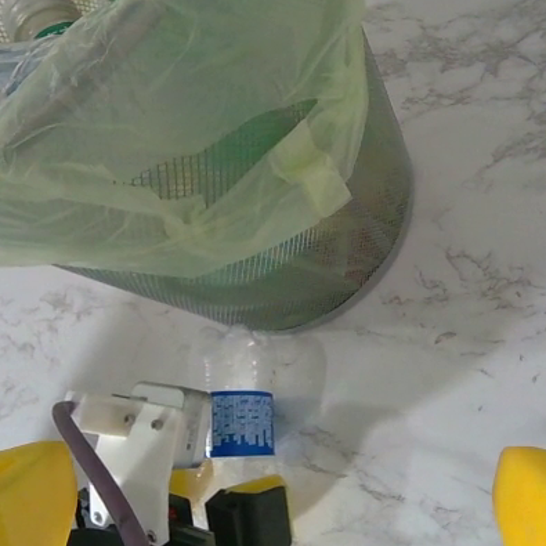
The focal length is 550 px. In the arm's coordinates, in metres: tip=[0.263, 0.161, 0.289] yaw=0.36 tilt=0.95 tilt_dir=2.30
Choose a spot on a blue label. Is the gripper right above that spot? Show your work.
Blue label: pixel (241, 411)
Where the gripper would land: (498, 502)
Gap right in the image ≈ -0.138 m
Gap up in the image ≈ 0.052 m
Image right, in the arm's axes = (cos(yaw), sin(yaw)) = (cos(0.36), sin(0.36)) = (0.936, 0.352)
Image up, in the arm's axes = (-sin(yaw), cos(yaw)) = (-0.352, 0.936)
Move = gap right × image right + gap up × image up = -0.138 × (0.936, 0.352) + 0.052 × (-0.352, 0.936) = (-0.147, 0.000) m
Goal = tip + move = (0.263, 0.161) + (-0.147, 0.000) = (0.116, 0.161) m
Distance to move = √((-0.147)² + 0.000²) = 0.147 m
Lined up (within 0.02 m)? 0.147 ≥ 0.02, so no
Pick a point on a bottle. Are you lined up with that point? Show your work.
Bottle: pixel (38, 10)
Where the gripper would land: (498, 502)
Gap right in the image ≈ -0.168 m
Gap up in the image ≈ 0.236 m
Image right, in the arm's axes = (cos(yaw), sin(yaw)) = (cos(0.36), sin(0.36)) = (0.936, 0.352)
Image up, in the arm's axes = (-sin(yaw), cos(yaw)) = (-0.352, 0.936)
Move = gap right × image right + gap up × image up = -0.168 × (0.936, 0.352) + 0.236 × (-0.352, 0.936) = (-0.240, 0.162) m
Goal = tip + move = (0.263, 0.161) + (-0.240, 0.162) = (0.023, 0.323) m
Distance to move = √((-0.240)² + 0.162²) = 0.290 m
Lined up (within 0.02 m)? 0.290 ≥ 0.02, so no
